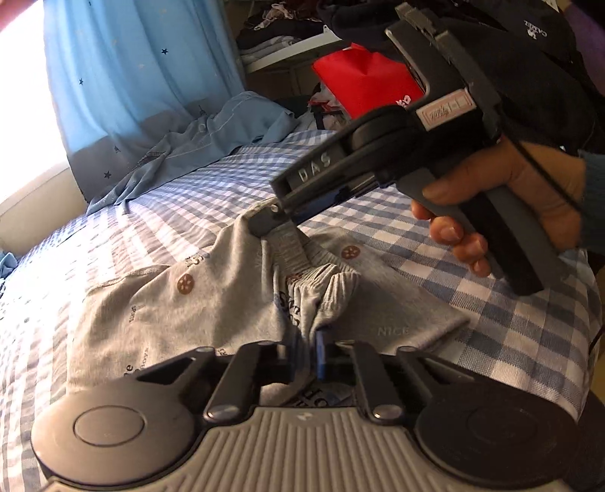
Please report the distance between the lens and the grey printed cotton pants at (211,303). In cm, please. 18.7 cm.
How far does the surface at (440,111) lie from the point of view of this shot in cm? 11.5 cm.
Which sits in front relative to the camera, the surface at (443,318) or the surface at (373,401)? The surface at (373,401).
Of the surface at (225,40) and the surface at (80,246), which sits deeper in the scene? The surface at (225,40).
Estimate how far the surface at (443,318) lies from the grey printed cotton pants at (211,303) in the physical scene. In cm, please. 15.7 cm.
